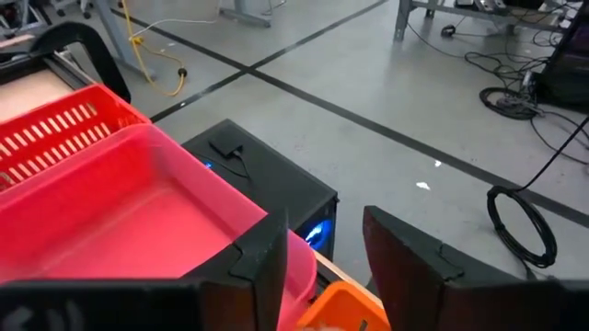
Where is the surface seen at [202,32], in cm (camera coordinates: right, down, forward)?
(-85.2, -122.7, 267.8)

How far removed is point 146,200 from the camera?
0.255 m

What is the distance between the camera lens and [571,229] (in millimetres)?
1156

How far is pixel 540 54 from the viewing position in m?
2.089

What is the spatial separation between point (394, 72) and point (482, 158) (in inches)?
35.22

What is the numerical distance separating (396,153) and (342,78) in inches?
30.06

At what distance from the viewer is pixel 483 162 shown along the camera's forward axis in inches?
55.96

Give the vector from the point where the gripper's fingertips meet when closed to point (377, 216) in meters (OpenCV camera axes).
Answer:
(0.015, -0.003, -0.015)

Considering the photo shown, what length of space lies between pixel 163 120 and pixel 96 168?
1.736 m

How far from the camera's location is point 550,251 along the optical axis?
93.2cm

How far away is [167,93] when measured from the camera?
2018 millimetres

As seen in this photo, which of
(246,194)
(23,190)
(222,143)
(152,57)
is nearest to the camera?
(23,190)

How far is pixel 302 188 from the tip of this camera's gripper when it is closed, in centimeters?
61.3

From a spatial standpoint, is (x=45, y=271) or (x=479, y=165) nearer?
(x=45, y=271)

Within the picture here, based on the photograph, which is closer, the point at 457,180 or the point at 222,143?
the point at 222,143

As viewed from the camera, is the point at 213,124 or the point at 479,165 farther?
the point at 213,124

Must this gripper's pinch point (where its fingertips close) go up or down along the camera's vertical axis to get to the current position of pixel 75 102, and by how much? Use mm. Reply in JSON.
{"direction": "up", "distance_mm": 82}

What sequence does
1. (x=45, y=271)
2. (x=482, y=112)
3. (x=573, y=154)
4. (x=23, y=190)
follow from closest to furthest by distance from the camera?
(x=23, y=190), (x=45, y=271), (x=573, y=154), (x=482, y=112)

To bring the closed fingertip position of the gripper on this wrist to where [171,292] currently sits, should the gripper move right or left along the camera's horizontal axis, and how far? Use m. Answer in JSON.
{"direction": "left", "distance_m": 0.025}

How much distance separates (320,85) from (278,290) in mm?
1983

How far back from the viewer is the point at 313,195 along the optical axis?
706mm

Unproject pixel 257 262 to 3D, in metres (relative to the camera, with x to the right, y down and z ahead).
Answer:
(-0.008, 0.020, 0.064)

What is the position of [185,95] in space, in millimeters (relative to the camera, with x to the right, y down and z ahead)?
(-741, -489, 1986)

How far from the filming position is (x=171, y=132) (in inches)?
67.73

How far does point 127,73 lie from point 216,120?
1.038 metres

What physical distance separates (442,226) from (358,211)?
0.336 meters

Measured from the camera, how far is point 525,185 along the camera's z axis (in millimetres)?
1285
